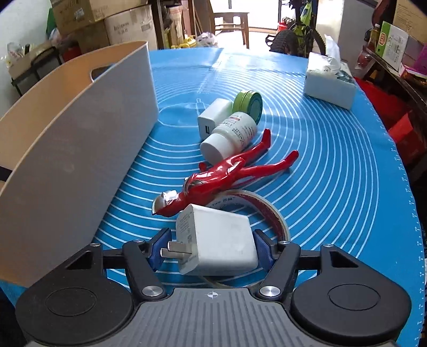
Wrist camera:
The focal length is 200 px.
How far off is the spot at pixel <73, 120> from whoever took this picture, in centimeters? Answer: I'd estimate 11.0 cm.
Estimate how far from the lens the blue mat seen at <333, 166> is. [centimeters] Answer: 20.6 cm from the camera.
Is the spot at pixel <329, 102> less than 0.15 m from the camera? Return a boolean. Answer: false
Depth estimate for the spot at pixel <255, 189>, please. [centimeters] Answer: It's roughly 19.5 cm from the lens.
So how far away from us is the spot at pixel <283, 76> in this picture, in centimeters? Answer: Around 34.1 cm.
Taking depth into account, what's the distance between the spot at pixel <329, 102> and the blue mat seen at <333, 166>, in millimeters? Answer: Straight line: 155 mm.
